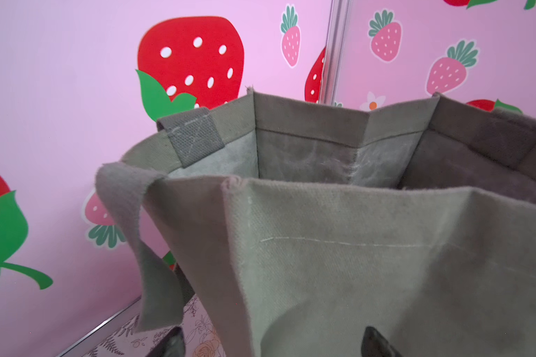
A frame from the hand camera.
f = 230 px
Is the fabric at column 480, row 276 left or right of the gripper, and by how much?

3.3 inches right.

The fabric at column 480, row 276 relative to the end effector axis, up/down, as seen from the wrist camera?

0.7 inches up.

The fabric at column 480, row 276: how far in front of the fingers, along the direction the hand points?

0.4 inches.

